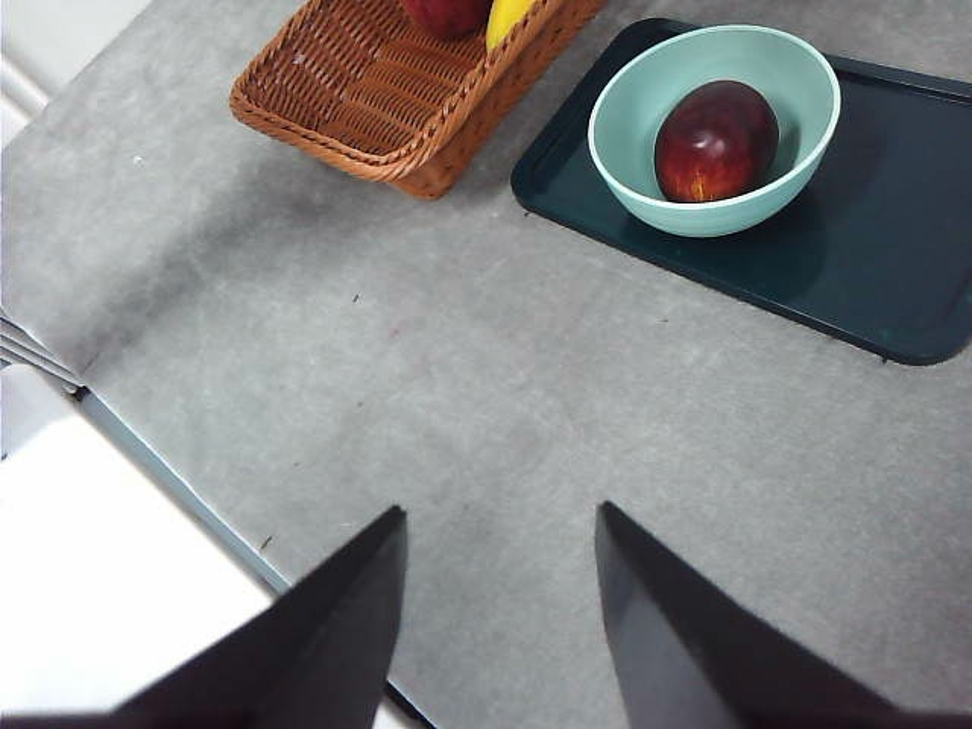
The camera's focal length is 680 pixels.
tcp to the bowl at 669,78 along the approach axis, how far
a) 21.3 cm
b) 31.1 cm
b
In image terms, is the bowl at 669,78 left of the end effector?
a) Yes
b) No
b
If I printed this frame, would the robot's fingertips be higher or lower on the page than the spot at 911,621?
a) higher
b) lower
a
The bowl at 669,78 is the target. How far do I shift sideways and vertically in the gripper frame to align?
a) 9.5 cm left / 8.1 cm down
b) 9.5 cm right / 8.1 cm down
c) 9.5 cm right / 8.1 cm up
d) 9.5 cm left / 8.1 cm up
c
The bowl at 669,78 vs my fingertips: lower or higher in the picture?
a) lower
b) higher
b
